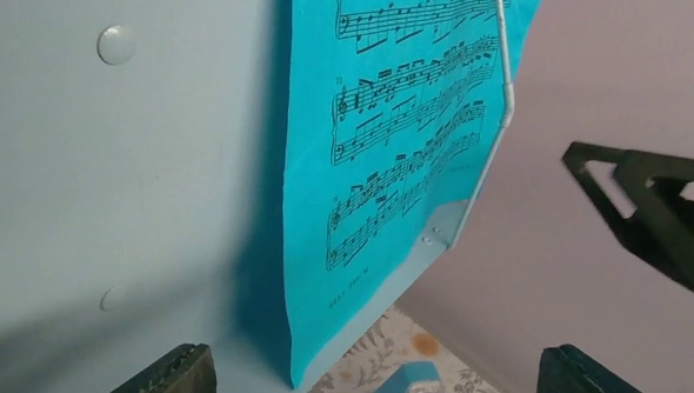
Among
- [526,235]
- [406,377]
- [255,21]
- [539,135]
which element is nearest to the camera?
[255,21]

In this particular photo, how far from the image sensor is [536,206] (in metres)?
0.720

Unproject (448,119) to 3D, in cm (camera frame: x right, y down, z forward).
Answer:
(5.0, -3.8, 24.8)

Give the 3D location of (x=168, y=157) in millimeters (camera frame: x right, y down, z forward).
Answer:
(-42, -9, 123)

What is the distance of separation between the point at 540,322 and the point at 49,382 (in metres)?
0.757

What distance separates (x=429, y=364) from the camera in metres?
0.539

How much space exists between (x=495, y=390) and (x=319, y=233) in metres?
0.716

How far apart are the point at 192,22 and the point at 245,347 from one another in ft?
0.384

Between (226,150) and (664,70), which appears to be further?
(664,70)

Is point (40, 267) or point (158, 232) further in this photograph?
point (158, 232)

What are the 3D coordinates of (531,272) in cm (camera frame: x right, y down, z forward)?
(27.8, 11.4, 75.7)

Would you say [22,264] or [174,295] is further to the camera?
[174,295]

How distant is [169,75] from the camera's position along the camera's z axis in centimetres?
11.2

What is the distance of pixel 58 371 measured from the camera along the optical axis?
123 millimetres

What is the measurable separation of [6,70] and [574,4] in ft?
2.182

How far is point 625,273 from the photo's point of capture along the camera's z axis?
2.169ft

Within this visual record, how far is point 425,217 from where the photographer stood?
0.890 ft

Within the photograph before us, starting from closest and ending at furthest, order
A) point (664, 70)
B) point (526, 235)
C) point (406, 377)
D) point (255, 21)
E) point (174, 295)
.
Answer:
point (255, 21) → point (174, 295) → point (406, 377) → point (664, 70) → point (526, 235)

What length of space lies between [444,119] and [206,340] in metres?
0.144

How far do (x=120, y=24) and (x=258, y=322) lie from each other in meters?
0.122

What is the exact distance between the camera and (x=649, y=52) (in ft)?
1.876

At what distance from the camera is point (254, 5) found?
4.87 inches

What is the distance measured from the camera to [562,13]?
24.64 inches
